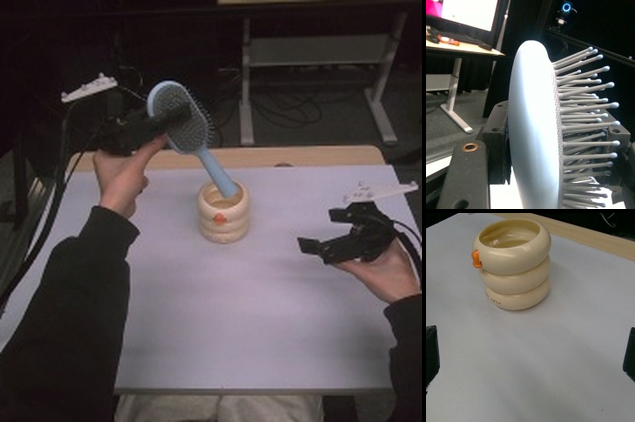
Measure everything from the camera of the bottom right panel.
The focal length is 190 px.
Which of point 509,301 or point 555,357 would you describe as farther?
point 509,301

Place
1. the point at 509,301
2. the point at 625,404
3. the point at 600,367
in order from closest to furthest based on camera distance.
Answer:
the point at 625,404 → the point at 600,367 → the point at 509,301

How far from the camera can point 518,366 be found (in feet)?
0.740

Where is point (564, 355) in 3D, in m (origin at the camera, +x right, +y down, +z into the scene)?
(0.040, 0.045, 0.232)

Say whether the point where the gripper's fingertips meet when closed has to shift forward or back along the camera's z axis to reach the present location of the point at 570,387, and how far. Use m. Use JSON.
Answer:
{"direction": "forward", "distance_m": 0.094}

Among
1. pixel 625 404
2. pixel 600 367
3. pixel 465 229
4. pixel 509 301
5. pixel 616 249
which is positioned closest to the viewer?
pixel 625 404

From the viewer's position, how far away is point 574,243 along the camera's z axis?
1.277ft

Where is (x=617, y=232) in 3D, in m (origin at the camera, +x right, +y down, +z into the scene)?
(0.679, -0.671, 1.560)

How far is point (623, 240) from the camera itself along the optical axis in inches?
16.45

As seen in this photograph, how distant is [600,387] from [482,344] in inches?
5.88

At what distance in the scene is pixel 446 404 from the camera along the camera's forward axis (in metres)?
0.202

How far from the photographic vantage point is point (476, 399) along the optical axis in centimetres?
20.3

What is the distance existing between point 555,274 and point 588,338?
0.446ft

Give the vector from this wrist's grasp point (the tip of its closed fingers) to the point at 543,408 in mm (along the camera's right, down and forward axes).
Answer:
(16, 86, 81)

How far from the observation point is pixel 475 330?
0.867 feet

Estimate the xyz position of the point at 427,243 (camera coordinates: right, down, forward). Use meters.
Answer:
(-0.257, -0.183, 0.446)

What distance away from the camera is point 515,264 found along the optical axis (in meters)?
0.218

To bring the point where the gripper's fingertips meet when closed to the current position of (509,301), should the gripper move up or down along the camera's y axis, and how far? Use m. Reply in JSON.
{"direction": "up", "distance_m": 0.029}

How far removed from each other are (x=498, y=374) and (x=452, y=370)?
0.197ft

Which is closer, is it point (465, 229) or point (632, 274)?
point (632, 274)

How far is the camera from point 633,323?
25.6 centimetres

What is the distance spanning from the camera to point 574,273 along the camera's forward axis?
0.330 metres

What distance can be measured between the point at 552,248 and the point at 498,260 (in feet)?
0.661

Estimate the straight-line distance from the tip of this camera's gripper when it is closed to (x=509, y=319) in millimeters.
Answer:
163

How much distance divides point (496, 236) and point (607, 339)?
207 millimetres

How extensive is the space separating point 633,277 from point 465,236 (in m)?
0.378
